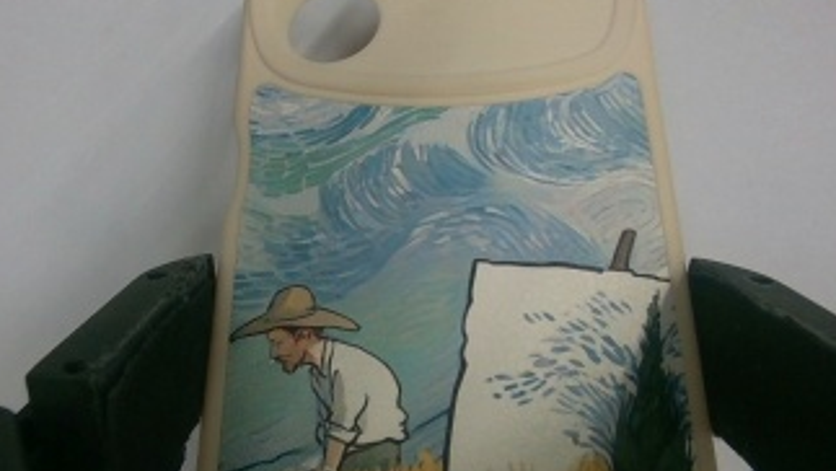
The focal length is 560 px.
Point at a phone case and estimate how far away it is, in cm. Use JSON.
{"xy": [456, 417], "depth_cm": 7.9}
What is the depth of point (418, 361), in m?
0.08
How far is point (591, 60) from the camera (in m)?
0.10
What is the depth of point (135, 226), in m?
0.14
